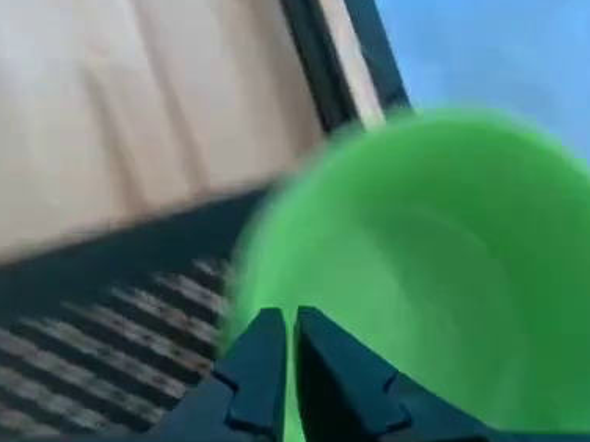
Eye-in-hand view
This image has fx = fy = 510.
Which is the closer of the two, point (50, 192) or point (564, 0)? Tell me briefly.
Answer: The nearer to the camera, of point (50, 192) and point (564, 0), is point (50, 192).
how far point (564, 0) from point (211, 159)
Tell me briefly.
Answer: Measured point to point, point (564, 0) and point (211, 159) are 1.245 meters apart.
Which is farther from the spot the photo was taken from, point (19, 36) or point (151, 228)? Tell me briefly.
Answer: Measured from the camera, the farther of point (19, 36) and point (151, 228) is point (19, 36).
